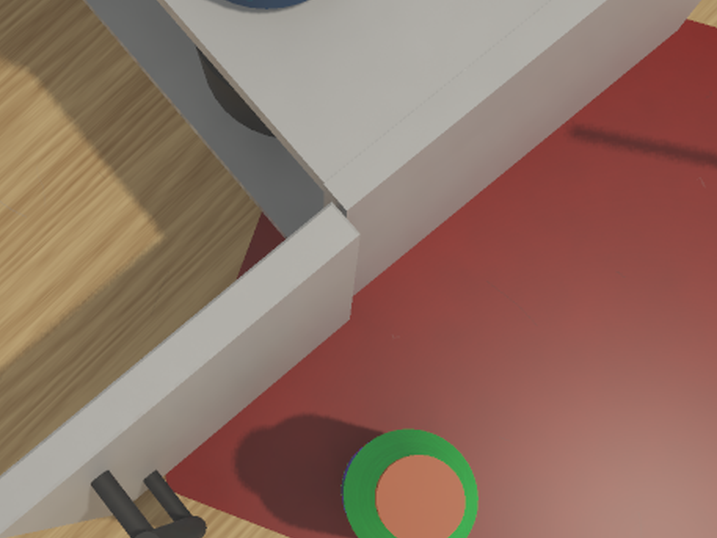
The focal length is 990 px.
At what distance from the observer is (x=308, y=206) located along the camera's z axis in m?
0.498

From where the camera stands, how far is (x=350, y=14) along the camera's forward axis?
32.9 cm

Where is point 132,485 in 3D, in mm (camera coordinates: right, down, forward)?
(-98, 94, 424)

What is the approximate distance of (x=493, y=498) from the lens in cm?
48.5

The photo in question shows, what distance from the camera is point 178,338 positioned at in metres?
0.307

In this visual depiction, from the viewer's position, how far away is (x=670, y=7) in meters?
0.447

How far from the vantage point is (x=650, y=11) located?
41.7cm

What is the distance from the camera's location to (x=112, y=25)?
1.689 feet

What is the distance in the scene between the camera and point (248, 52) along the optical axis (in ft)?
1.069

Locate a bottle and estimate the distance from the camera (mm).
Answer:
(410, 498), 344 mm

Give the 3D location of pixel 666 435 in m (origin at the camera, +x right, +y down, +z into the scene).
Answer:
(0.145, 0.079, 0.493)
